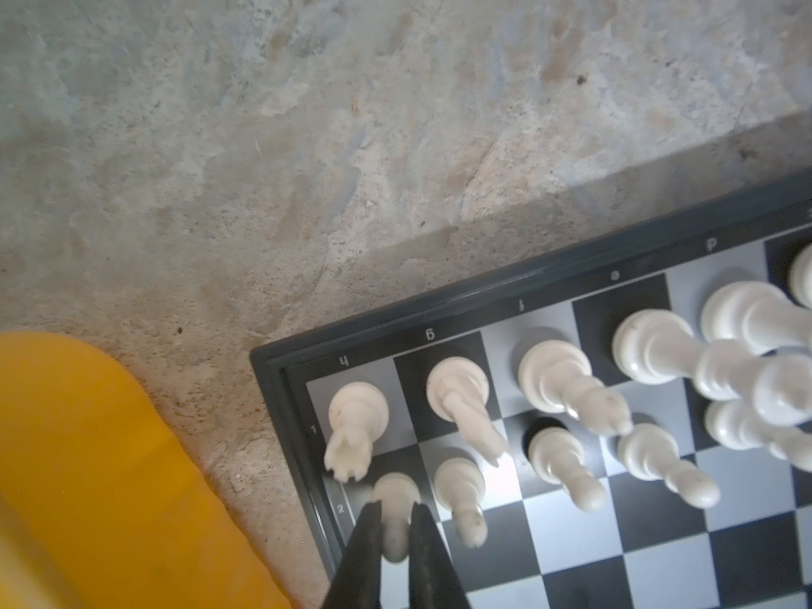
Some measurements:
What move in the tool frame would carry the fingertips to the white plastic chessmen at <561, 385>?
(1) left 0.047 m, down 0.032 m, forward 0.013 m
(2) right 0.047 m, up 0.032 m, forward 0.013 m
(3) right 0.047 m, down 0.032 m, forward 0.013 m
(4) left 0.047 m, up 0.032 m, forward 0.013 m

2

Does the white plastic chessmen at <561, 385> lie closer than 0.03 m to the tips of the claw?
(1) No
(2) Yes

1

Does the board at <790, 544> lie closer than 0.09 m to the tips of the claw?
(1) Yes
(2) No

2

